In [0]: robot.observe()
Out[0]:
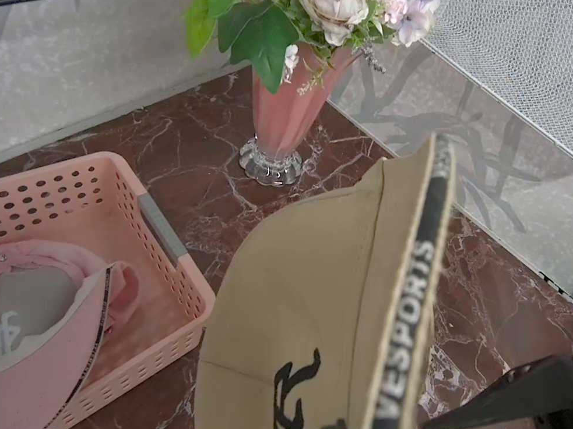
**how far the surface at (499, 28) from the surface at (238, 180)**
roughly 43.2cm

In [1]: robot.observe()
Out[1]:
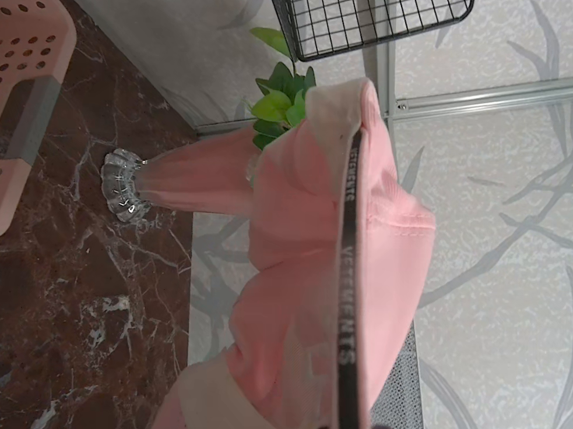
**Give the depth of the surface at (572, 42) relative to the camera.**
roughly 62.2cm

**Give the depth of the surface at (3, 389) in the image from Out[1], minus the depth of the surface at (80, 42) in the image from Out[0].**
-15.8cm

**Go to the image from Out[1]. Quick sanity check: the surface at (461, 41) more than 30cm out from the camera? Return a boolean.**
true

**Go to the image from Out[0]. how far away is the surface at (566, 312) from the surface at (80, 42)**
roughly 77.7cm

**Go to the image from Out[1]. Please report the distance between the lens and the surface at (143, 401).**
roughly 57.0cm

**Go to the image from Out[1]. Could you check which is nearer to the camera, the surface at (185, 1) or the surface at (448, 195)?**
the surface at (185, 1)

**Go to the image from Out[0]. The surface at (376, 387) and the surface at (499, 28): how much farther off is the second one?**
roughly 46.5cm

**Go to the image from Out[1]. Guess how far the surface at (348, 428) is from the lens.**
roughly 6.3cm

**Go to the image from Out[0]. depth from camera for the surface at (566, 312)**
roughly 55.4cm

